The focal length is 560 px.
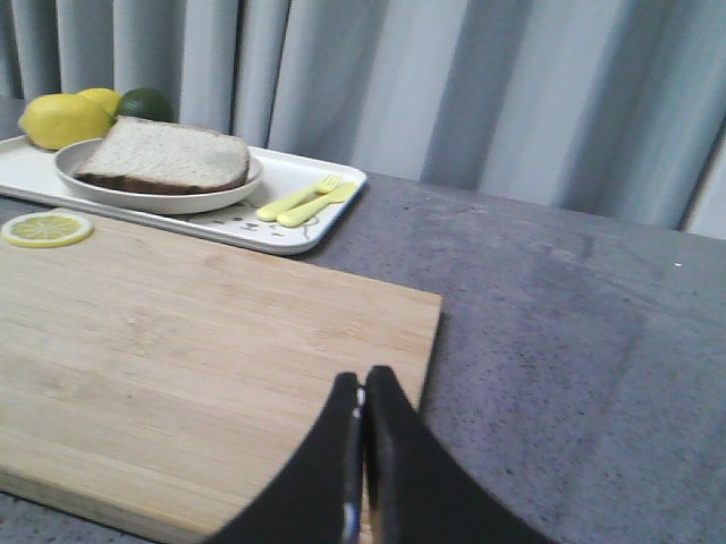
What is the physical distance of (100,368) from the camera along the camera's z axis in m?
0.29

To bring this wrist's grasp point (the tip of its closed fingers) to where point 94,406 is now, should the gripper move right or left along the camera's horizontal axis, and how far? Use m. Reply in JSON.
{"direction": "left", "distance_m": 0.129}

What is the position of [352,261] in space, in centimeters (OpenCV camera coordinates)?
(-0.6, 0.2, 49.1)

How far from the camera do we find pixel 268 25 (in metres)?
0.70

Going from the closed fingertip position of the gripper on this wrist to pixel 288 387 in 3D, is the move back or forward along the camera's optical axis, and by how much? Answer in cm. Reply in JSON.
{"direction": "forward", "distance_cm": 18.2}

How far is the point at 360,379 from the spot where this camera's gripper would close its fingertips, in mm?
185

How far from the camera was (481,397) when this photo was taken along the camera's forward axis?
340mm

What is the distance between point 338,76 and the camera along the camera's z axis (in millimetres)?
758

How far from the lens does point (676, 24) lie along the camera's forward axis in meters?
0.66

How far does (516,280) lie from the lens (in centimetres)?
50.0

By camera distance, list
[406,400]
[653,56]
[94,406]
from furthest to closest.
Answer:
[653,56] → [94,406] → [406,400]

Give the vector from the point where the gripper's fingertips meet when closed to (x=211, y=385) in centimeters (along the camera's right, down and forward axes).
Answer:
(-8.0, 3.4, 17.5)

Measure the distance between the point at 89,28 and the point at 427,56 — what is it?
1.570ft

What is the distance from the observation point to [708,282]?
0.56 m

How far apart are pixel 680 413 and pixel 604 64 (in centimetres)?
45.5

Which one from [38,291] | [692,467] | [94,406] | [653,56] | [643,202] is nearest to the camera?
[94,406]

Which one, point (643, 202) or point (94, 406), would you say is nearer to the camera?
point (94, 406)

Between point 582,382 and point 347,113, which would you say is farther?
point 347,113

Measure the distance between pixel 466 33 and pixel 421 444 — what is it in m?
0.67

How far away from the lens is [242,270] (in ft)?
1.35

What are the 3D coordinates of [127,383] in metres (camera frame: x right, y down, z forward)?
(-0.118, 0.063, 0.286)

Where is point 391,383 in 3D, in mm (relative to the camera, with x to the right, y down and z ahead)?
(6, 23, 104)

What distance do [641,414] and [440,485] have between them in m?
0.33

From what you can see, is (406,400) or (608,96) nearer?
(406,400)

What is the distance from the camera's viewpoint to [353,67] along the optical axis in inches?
29.78

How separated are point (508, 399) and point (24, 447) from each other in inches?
10.07

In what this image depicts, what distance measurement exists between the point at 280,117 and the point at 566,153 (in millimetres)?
374
